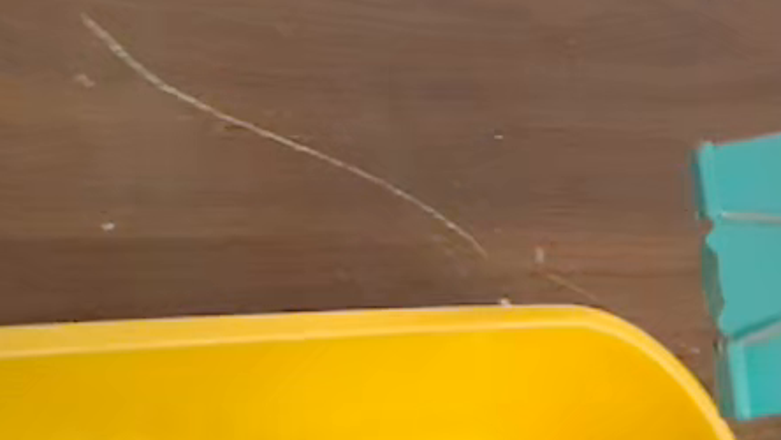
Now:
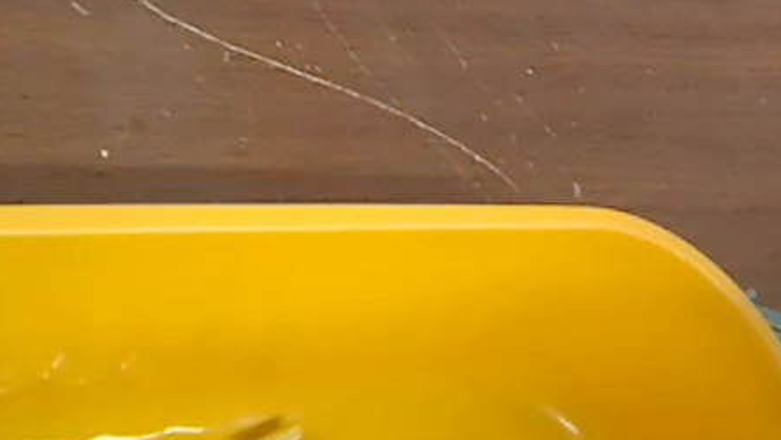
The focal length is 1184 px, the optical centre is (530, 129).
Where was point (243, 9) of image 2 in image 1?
[236, 78]
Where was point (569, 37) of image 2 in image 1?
[535, 102]
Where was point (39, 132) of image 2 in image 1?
[48, 206]
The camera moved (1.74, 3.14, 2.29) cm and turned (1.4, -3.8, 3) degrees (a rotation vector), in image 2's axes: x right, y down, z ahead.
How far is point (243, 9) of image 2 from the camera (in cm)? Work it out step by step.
Match in image 1: (236, 78)
Lens distortion: small, but non-square pixels can throw off triangulation
Depth ~ 34.7 cm
